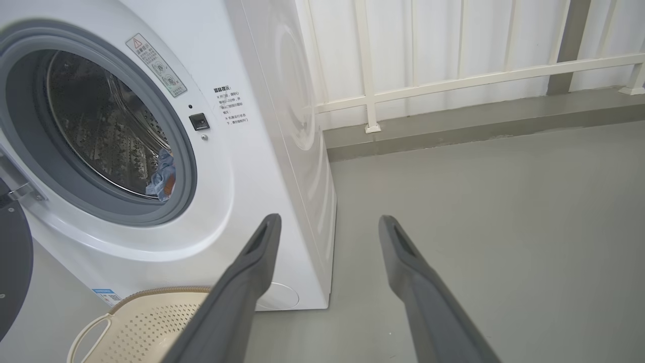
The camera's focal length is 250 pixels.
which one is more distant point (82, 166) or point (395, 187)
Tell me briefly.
Point (395, 187) is further away.

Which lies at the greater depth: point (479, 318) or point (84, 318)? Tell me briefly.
That's point (84, 318).

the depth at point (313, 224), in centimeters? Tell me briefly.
Roughly 48.6cm.

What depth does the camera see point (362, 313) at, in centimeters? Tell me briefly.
Looks like 52.0cm.

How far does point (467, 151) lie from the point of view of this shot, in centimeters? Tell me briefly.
Maybe 101.5cm.

